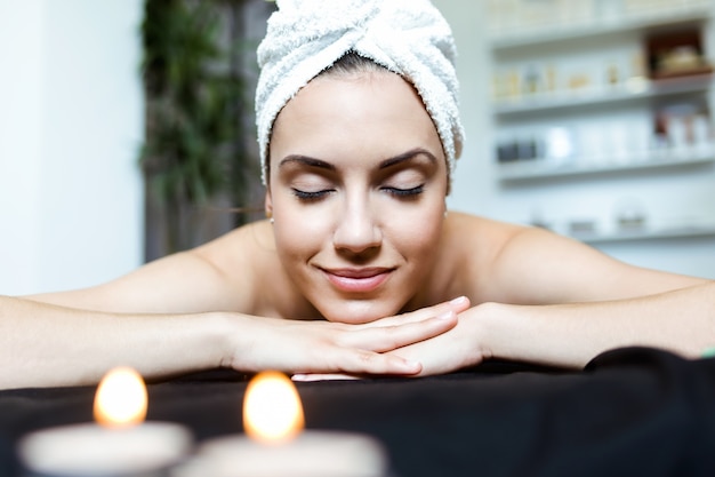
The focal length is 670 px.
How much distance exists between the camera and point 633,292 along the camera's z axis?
124cm

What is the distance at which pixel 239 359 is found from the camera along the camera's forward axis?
3.36 feet

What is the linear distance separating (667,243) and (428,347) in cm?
365

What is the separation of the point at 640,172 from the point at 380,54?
3.45 m

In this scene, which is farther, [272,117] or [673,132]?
[673,132]

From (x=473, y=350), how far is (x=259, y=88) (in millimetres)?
671

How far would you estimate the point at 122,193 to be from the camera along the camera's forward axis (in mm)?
3061

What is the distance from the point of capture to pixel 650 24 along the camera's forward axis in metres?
4.05

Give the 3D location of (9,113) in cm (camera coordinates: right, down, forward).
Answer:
(-130, -47, 250)

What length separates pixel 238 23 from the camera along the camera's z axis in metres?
4.55

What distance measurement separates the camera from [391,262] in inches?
46.4

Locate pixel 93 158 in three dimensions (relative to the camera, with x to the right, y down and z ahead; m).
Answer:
(-1.13, -0.34, 2.87)

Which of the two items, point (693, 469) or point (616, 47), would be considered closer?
point (693, 469)

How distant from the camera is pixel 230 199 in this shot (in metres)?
4.18

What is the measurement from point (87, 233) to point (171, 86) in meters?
1.27

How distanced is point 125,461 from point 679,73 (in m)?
4.28

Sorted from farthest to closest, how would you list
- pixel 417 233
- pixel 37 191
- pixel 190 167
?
pixel 190 167, pixel 37 191, pixel 417 233

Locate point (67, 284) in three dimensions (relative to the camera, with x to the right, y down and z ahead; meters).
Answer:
(-1.16, 0.18, 2.67)

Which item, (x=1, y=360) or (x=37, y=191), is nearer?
(x=1, y=360)

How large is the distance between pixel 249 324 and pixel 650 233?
353 centimetres

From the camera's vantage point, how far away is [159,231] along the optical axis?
4117 mm

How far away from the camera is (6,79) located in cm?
250

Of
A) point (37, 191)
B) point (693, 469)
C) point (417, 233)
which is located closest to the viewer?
point (693, 469)
